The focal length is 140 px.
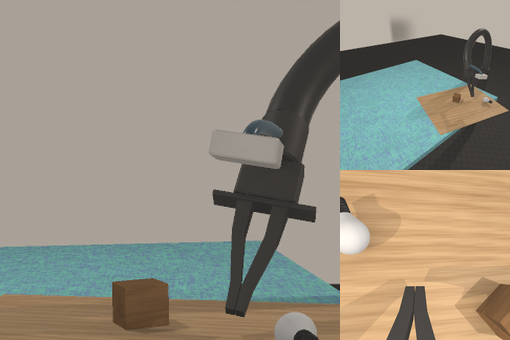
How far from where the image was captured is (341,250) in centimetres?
12.4

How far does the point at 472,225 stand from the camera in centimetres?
17.8

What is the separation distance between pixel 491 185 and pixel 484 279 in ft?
0.422

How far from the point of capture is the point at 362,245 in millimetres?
129

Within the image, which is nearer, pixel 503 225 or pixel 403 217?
pixel 403 217

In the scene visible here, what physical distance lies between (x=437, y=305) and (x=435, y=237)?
0.259ft

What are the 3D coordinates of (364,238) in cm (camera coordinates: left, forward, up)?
(5.5, 12.9, 1.5)

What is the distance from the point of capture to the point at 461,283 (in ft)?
0.544

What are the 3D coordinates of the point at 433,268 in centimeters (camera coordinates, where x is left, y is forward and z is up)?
(-0.9, 16.2, -1.6)

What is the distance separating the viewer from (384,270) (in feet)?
0.501

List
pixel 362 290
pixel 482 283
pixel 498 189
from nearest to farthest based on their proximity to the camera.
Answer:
pixel 362 290 < pixel 482 283 < pixel 498 189

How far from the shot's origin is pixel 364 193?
160 millimetres

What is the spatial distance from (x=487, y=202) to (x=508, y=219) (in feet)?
0.120

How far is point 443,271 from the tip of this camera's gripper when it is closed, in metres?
0.045

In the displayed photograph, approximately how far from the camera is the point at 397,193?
0.167 meters

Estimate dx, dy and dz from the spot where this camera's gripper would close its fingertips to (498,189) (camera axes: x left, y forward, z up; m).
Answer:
(-0.110, 0.058, 0.124)

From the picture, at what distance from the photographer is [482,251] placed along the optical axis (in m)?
0.176

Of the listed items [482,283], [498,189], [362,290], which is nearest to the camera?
[362,290]

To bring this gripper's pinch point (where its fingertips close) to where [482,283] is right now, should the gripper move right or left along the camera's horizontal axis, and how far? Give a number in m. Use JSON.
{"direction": "right", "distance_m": 0.079}

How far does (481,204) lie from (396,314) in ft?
0.560

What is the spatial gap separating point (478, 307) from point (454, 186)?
0.153m

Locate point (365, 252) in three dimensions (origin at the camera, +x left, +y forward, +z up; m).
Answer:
(0.065, 0.152, 0.003)

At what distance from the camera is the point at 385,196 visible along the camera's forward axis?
6.44 inches

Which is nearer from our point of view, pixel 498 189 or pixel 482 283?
pixel 482 283

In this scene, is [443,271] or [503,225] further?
[503,225]

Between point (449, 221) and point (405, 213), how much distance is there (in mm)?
54
